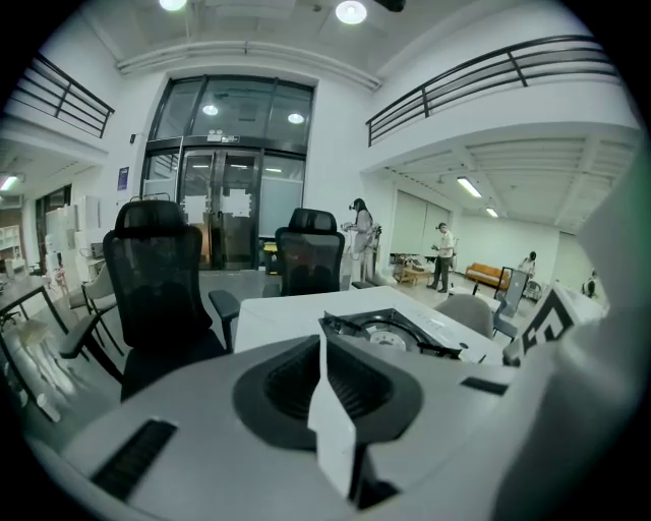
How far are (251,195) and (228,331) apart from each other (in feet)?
9.26

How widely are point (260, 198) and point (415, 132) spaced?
2.93 m

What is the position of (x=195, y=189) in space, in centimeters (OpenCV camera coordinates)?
(-243.0, -136.4, 228.3)

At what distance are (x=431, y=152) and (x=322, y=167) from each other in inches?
78.29

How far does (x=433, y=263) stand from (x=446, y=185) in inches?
102.90

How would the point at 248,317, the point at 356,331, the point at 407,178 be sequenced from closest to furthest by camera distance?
the point at 356,331, the point at 248,317, the point at 407,178

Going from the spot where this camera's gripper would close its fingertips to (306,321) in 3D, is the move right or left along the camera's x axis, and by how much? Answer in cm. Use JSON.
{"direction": "left", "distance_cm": 5.7}

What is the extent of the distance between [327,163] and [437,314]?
10.648 ft

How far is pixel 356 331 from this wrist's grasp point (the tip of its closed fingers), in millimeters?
198

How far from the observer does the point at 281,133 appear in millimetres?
2571

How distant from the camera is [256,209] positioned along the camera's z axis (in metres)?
2.78

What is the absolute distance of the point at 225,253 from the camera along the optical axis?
2791 mm

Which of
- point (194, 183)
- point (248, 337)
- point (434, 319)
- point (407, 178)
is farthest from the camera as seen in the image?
point (407, 178)

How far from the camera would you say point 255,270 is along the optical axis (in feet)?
10.14

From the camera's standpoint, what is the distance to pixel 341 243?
3.821 feet

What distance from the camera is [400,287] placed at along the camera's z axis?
11.232ft

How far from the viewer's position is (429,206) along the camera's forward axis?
4.24m

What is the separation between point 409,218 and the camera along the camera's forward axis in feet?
13.15

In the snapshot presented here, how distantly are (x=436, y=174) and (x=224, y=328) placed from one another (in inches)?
176.34

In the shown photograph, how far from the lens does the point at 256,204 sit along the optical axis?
276.4 cm

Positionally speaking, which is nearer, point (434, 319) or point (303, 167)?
point (434, 319)

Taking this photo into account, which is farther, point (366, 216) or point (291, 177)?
point (291, 177)

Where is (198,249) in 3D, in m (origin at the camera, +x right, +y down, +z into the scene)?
(-0.654, -0.059, 0.680)

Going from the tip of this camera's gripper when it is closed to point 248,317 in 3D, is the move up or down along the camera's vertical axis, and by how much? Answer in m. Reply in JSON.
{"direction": "down", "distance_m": 0.118}

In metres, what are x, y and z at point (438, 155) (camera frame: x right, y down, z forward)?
(2.058, -1.884, 2.022)

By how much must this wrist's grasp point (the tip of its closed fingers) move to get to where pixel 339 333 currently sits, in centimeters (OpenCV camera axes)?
(2.4, 8.8, 17.3)

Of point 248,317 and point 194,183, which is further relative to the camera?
point 194,183
